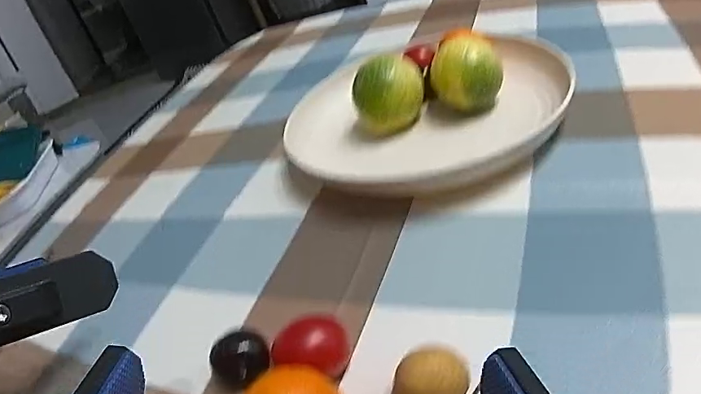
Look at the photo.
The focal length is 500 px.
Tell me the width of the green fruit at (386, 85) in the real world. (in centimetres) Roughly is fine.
5 cm
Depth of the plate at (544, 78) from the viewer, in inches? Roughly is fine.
12 in
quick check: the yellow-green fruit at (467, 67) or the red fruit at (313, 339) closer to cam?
the red fruit
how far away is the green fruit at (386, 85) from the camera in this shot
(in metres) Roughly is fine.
0.31 m
